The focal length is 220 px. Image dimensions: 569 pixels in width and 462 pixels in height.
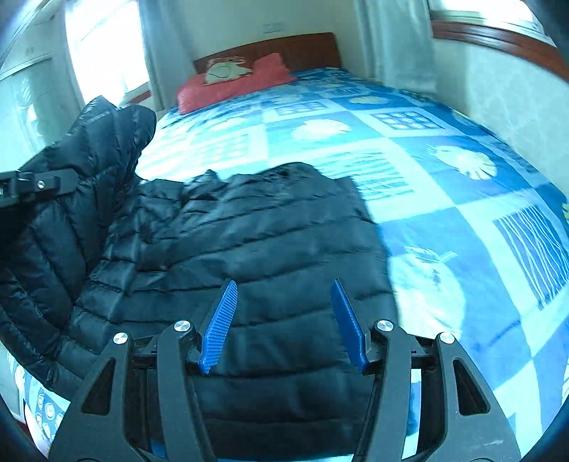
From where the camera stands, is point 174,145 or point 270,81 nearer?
point 174,145

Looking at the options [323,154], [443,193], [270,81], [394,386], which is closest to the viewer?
[394,386]

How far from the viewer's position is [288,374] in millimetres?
125

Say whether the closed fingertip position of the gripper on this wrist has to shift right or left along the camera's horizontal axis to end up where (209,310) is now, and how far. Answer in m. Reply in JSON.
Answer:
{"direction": "left", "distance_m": 0.033}

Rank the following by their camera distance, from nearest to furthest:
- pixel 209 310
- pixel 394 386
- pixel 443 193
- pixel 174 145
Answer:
pixel 394 386
pixel 209 310
pixel 443 193
pixel 174 145

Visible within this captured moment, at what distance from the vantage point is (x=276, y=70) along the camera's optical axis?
3.880 feet

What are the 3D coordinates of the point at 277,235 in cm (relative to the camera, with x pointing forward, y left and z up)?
(20.6, 0.7, -0.5)

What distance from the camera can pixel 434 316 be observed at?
15.1 centimetres

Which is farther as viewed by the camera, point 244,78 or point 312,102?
point 244,78

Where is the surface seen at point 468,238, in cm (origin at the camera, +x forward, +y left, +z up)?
(18.9, -21.5, -1.1)

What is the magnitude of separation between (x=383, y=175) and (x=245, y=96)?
3.661 feet

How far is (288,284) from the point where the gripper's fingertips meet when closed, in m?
0.043

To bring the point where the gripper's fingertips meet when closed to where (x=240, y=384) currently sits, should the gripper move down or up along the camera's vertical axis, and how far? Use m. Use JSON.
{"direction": "down", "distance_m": 0.072}

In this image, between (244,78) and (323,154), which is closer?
(323,154)

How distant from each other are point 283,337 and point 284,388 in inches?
1.53

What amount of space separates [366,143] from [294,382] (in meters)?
0.404

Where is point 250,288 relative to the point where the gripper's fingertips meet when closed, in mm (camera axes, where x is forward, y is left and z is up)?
(45, 30, -12)

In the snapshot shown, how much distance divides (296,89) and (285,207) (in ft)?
3.274

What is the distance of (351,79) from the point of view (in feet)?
3.241

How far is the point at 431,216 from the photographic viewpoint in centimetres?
22.6

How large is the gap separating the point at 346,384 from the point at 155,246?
0.229 m

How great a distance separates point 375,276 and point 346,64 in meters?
1.717

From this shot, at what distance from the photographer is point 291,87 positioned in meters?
1.019

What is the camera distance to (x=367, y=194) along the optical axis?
0.917 ft

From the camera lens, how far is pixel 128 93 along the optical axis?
1.422 metres

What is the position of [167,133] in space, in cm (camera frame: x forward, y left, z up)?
(89.1, 57.9, 47.5)

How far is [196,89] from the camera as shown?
1.184 meters
